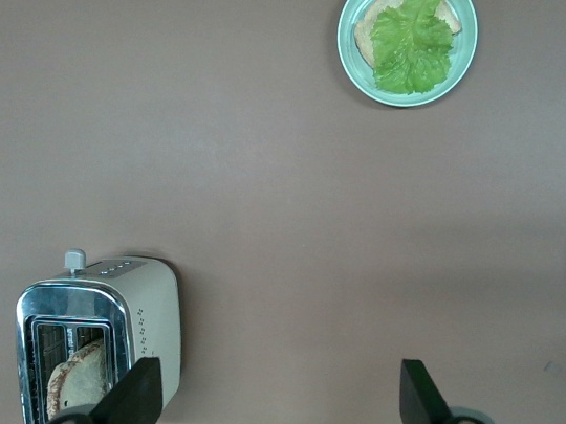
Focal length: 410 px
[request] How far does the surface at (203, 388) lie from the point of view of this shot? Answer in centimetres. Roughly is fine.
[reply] 70
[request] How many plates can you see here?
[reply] There is one plate.
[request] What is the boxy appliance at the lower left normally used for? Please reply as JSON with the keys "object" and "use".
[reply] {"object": "toaster", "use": "toasting slices of bread"}
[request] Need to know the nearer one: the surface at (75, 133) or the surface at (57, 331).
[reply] surface at (57, 331)
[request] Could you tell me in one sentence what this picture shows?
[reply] A robot's dark gripper fingers reach in over a plain greyish-brown surface that holds a toaster with bread in it and a light green plate with bread and a lettuce leaf.
